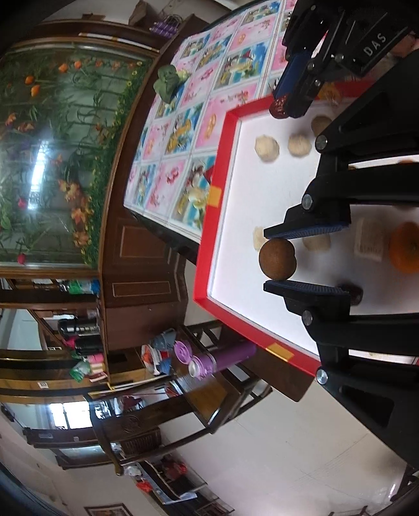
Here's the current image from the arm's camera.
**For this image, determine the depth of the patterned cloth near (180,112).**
About 395 millimeters

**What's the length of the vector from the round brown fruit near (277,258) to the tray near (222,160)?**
About 178 millimeters

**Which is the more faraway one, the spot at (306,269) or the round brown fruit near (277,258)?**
The spot at (306,269)

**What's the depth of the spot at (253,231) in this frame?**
About 215 millimeters

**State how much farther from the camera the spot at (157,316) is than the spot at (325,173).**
About 1435 millimeters

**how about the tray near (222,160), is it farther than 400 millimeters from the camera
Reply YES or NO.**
NO

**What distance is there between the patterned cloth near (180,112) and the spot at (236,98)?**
About 213 millimeters

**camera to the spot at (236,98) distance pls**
About 254 millimeters

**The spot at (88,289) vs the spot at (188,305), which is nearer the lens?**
The spot at (88,289)

